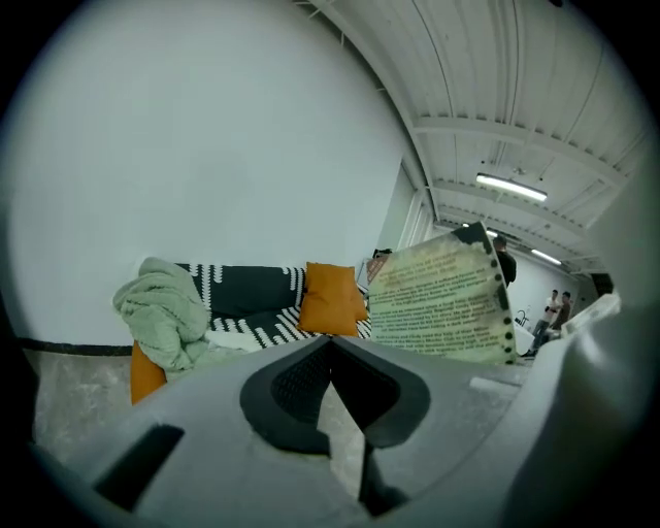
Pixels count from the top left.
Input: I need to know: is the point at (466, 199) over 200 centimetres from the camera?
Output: yes
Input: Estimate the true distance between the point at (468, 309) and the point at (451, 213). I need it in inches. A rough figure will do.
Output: 219
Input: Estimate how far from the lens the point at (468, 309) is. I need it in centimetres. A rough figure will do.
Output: 12
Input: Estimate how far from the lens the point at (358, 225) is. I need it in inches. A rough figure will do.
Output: 68
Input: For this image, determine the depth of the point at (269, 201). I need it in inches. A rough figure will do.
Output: 37
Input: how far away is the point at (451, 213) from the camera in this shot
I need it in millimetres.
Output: 4070
